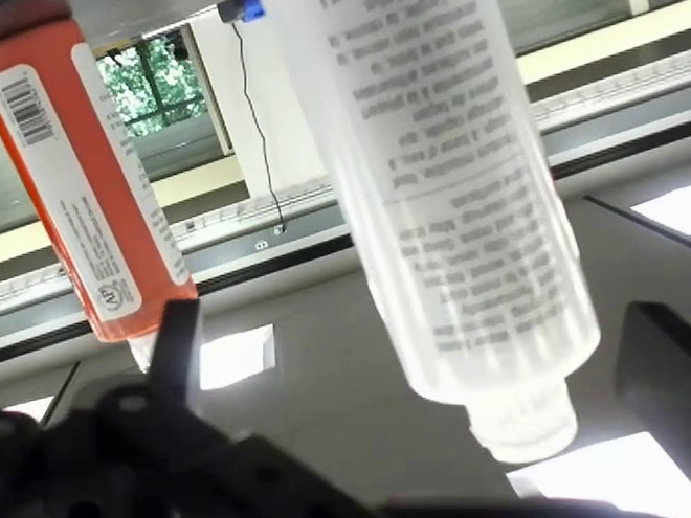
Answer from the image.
please estimate depth for the spot at pixel 638,251
Roughly is fine. Tell me briefly. Around 361cm.
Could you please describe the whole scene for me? The view is tilted and shows a pale, translucent container and an orange-red one, both with printed text and with their narrow ends pointing down in the picture. Behind them are a window with green leaves outside, a hanging cord and a grey surface with bright white panels. Dark, blurry parts of what is probably the gripper show along the lower edge.
Is the white bottle at 429,138 or is the orange bottle at 77,180 the farther one from the camera? Answer in a sentence. The orange bottle is further away.
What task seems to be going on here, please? Probably handling or picking up bottles
quick q: the spot at pixel 293,26 under 12cm from the cam? Write 1 for yes and 0 for no. 0
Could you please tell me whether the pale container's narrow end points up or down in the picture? Down
